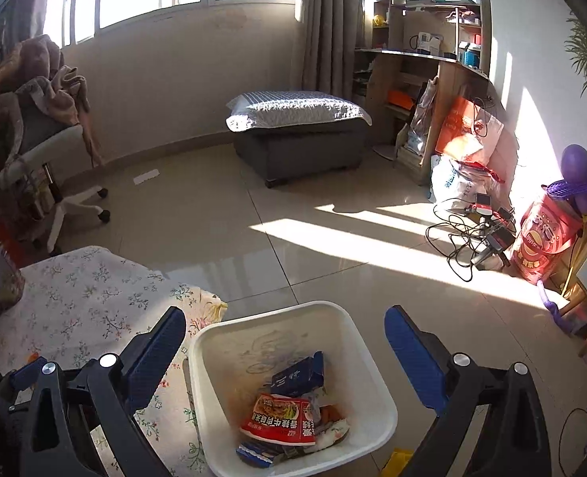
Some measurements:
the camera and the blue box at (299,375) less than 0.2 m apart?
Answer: no
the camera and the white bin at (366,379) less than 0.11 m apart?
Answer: no
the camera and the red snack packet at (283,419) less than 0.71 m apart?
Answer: yes
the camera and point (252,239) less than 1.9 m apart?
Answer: yes
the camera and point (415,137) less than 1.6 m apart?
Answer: yes
